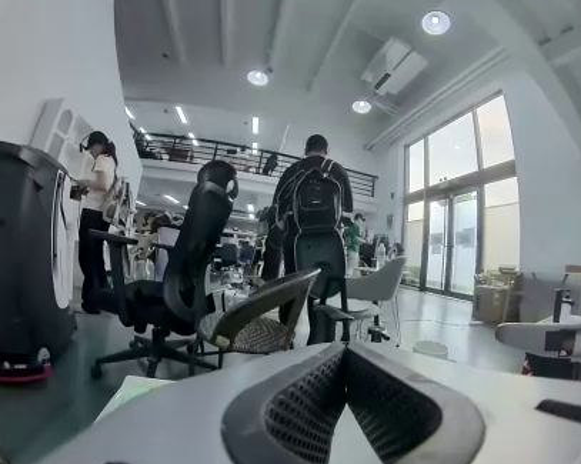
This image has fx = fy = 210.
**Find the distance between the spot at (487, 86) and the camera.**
2.7 metres

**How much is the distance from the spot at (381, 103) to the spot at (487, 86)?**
2.8 metres

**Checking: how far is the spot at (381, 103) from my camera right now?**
5.1 metres

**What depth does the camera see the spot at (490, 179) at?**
2.9 metres

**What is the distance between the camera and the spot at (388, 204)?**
5.8 metres

